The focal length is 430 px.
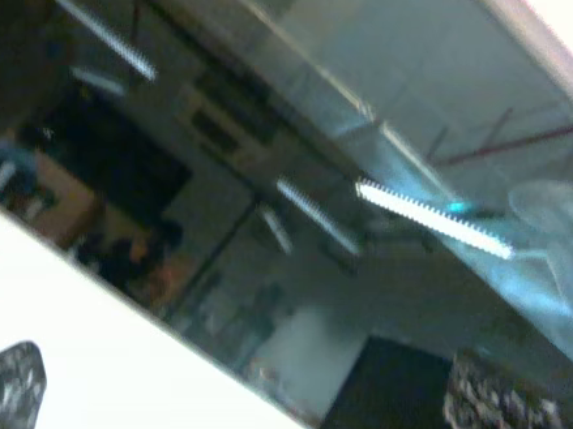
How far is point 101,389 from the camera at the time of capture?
560 millimetres

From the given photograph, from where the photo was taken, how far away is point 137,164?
1.604 m

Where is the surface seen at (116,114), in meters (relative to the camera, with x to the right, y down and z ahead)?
(-0.656, -0.388, 1.591)

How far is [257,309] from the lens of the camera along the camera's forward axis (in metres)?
1.679

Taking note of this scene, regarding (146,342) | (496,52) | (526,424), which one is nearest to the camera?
(526,424)

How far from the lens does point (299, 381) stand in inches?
66.55

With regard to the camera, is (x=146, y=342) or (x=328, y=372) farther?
(x=328, y=372)

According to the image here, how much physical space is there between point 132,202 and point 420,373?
1.192 m

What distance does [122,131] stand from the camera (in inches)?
62.75

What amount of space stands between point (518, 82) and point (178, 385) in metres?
0.796

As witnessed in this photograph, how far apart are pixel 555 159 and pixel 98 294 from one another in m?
0.883

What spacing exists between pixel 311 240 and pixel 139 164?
0.742m

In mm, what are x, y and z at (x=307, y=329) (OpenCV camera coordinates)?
(81, 460, 1706)

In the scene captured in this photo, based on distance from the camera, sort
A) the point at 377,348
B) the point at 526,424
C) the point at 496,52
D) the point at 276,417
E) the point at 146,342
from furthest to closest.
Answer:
1. the point at 377,348
2. the point at 496,52
3. the point at 276,417
4. the point at 146,342
5. the point at 526,424

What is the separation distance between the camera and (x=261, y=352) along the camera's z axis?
1.672 m

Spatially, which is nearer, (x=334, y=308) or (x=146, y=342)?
(x=146, y=342)

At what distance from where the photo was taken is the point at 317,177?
5.710 feet

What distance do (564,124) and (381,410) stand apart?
1.036 meters

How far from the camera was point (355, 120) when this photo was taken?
3.834 feet

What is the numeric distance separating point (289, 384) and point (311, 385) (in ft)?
0.296

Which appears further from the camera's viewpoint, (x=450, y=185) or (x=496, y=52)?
(x=450, y=185)

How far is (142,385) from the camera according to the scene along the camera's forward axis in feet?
1.899

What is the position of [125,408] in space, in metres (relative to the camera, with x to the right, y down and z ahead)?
(-0.223, 0.270, 0.569)
